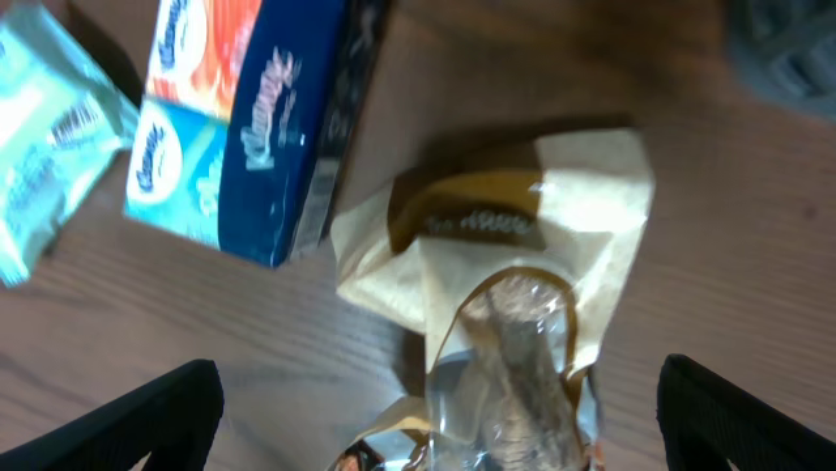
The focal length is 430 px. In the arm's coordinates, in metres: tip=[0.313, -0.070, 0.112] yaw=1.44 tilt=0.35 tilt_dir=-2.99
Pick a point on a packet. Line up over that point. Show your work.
Packet: pixel (486, 250)
Going straight down, the gripper lands at: (435, 311)
Error right in the picture ≈ 0.018 m
Error up in the picture ≈ 0.019 m
Picture right, in the arm's axes = (cos(yaw), sin(yaw)) = (cos(1.44), sin(1.44)) = (0.130, 0.991)
Picture up, in the arm's axes = (-sin(yaw), cos(yaw)) = (-0.991, 0.130)
Move = error right · picture right + error up · picture up = 0.018 · (0.130, 0.991) + 0.019 · (-0.991, 0.130) = (-0.016, 0.020) m
Target = tip + move = (0.313, -0.070) + (-0.016, 0.020) = (0.297, -0.050) m
Length of the move = √((-0.016)² + 0.020²) = 0.026 m
Lined up already (within 0.02 m)? 0.026 ≥ 0.02, so no
